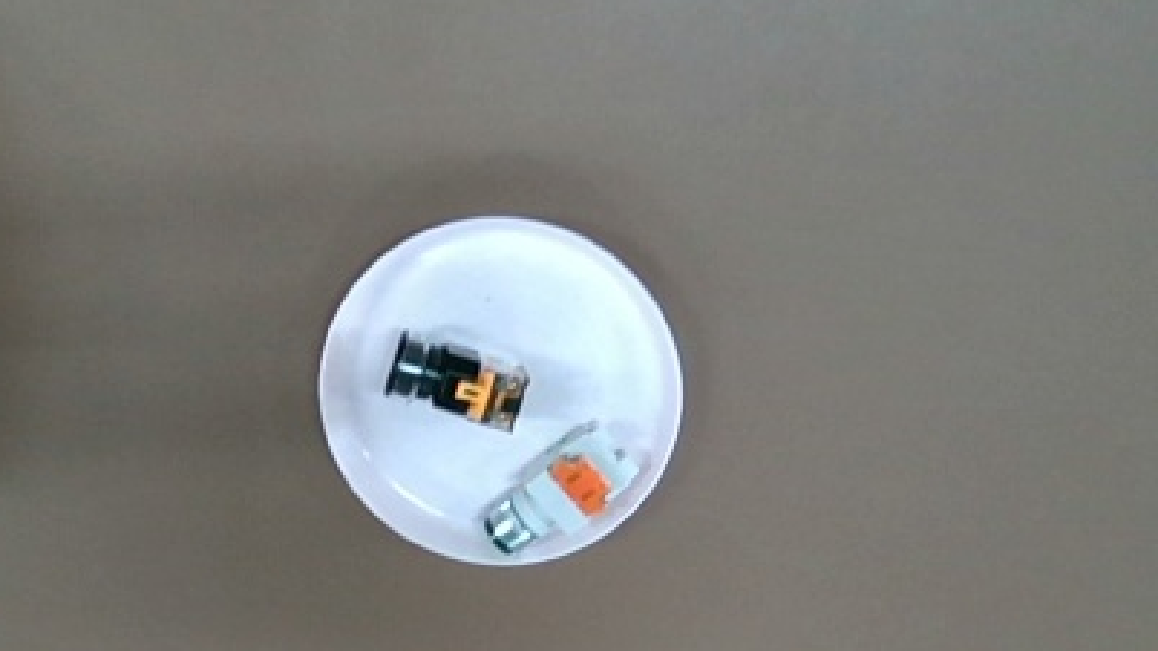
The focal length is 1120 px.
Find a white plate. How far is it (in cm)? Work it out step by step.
Position in the image: (522, 292)
Edge pixels: (321, 390), (681, 390)
Size in pixels = 681 - 321 = 360 px
Actual size: about 18.5 cm
Depth = focal length * actual size / size in pixels = 1120 * 18.5 / 360 = 57.6 cm
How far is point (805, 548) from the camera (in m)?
0.605
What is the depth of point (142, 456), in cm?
60.8
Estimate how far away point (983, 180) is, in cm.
53.5
